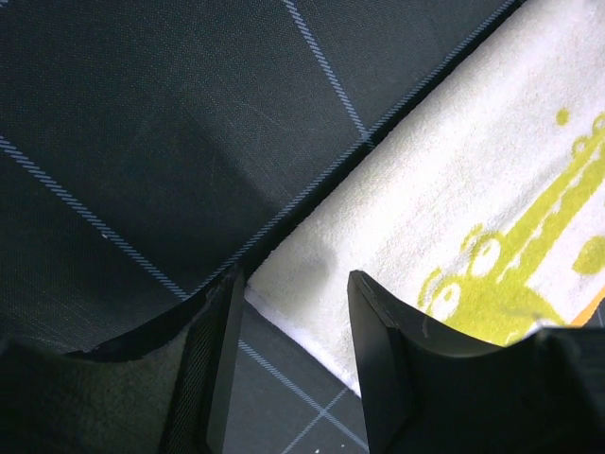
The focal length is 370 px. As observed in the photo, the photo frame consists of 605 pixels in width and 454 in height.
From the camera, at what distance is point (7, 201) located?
116 mm

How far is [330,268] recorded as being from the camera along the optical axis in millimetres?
176

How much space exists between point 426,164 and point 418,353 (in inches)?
5.25

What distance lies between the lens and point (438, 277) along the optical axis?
20.7 centimetres

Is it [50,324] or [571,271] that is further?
[571,271]

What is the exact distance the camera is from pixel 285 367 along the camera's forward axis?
0.185 m

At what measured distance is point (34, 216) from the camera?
12.0cm

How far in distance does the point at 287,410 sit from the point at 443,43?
196mm

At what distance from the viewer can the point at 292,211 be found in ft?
0.528

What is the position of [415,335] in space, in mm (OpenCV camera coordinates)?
(23, 22, 77)

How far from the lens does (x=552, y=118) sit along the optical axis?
0.690 feet

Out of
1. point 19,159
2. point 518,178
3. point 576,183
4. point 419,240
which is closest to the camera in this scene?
point 19,159

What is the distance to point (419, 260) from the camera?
19.6cm

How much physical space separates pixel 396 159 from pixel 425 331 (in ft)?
0.353

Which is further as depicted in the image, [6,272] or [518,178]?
[518,178]

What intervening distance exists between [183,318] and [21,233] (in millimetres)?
72

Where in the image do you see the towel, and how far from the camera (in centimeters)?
[454,189], 19.2 centimeters

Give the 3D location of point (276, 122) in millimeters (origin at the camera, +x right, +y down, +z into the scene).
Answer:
(-11, -42, 146)
